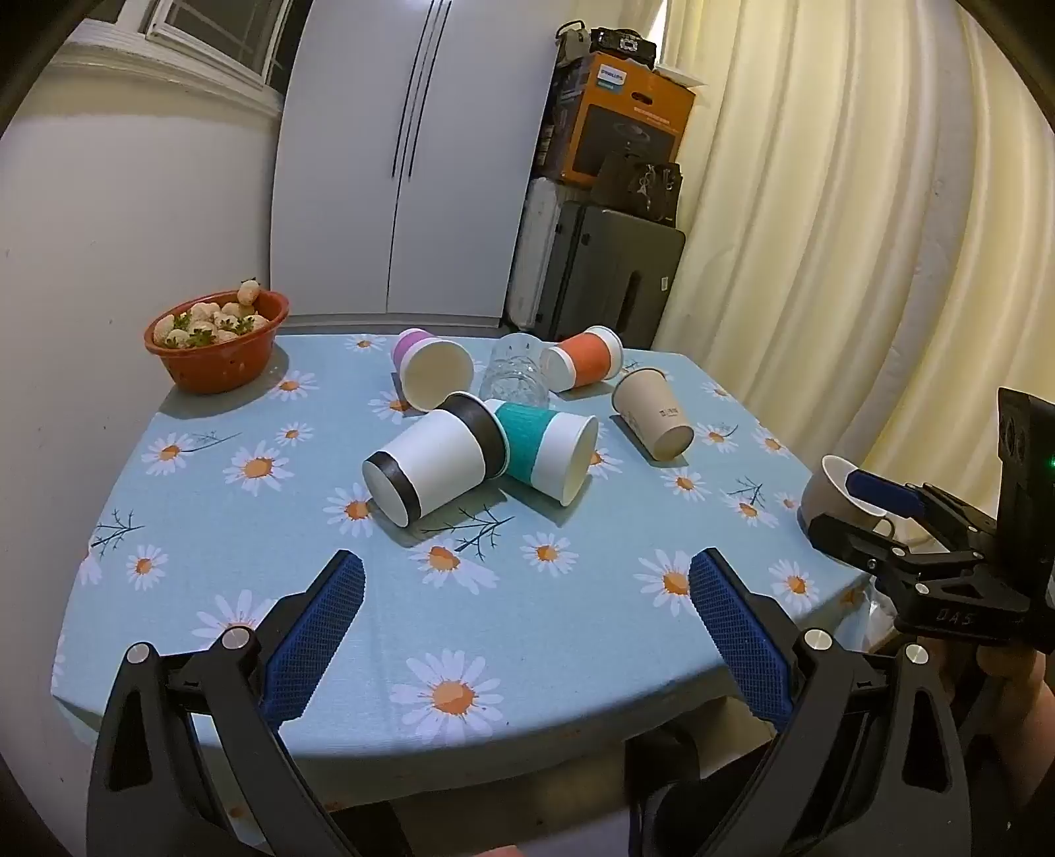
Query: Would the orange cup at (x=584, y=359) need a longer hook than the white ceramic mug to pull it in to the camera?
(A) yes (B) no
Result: (A)
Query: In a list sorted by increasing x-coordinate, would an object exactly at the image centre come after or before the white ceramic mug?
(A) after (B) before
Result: (B)
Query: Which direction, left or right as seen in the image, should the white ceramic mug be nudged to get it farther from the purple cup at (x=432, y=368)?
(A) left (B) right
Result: (B)
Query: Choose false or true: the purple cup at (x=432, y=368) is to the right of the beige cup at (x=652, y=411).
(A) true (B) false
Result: (B)
